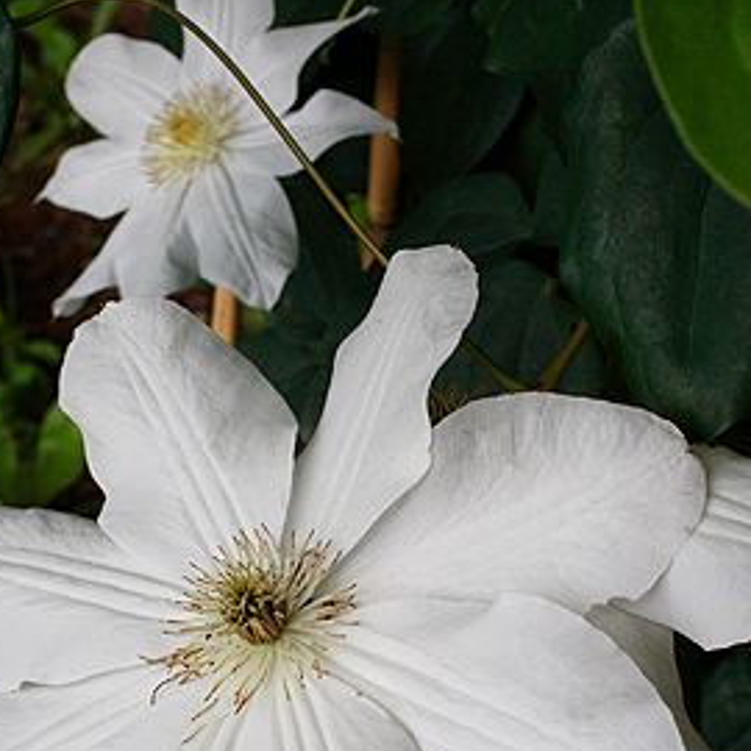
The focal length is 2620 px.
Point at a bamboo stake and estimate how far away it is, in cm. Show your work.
Location: (385, 151)
Opposite edges: (368, 265), (390, 40)
Span in pixels = sqrt((390 - 368)^2 + (265 - 40)^2) = 226 px
True span: about 6.0 cm
Depth = focal length * true span / span in pixels = 2620 * 6.0 / 226 = 69.6 cm
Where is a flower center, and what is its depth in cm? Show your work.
Location: (257, 618)
Opposite edges: (179, 682), (337, 554)
Span in pixels = sqrt((337 - 179)^2 + (682 - 554)^2) = 203 px
True span: about 3.8 cm
Depth = focal length * true span / span in pixels = 2620 * 3.8 / 203 = 49.0 cm
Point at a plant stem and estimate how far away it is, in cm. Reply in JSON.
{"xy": [235, 73], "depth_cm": 51.0}
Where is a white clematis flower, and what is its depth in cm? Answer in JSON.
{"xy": [296, 682], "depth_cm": 47.8}
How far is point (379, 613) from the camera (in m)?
0.469
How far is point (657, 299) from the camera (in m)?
0.462
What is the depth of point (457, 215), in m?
0.654
